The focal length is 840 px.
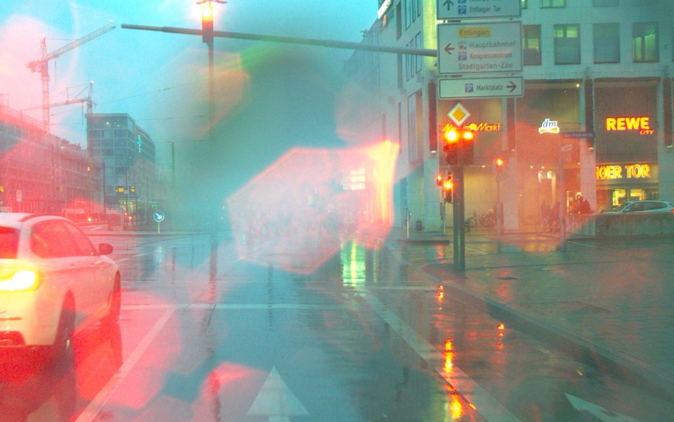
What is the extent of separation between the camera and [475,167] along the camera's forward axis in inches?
2432

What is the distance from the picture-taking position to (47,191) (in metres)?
7.59

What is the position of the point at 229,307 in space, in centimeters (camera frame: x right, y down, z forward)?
(-175, 150, 1354)

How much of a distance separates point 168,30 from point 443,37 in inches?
262

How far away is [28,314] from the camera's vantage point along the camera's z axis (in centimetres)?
753

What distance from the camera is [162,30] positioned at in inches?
787

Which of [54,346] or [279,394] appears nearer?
[279,394]

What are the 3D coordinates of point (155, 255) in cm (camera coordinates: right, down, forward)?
(-1065, 246, 4858)

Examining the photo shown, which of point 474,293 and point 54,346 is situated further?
point 474,293

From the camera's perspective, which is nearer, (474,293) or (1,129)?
(1,129)

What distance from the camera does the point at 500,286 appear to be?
15.8 m

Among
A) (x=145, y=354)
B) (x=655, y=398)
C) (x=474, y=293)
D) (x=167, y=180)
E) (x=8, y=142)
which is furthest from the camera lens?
(x=167, y=180)

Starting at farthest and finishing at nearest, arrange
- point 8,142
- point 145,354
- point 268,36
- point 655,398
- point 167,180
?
point 167,180 > point 268,36 > point 145,354 > point 8,142 > point 655,398

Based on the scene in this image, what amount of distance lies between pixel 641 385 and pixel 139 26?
51.0 feet

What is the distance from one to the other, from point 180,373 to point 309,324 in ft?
192

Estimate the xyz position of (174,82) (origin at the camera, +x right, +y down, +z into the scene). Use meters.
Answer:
(-9.49, -7.14, 48.31)

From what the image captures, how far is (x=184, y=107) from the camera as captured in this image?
48.6m

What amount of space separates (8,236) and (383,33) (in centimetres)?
1420

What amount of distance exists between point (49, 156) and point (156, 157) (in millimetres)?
41745

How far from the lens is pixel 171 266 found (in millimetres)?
48738

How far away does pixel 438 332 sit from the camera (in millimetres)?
20631

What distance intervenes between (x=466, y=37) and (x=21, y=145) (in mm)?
14716

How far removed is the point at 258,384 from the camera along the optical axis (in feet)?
24.3
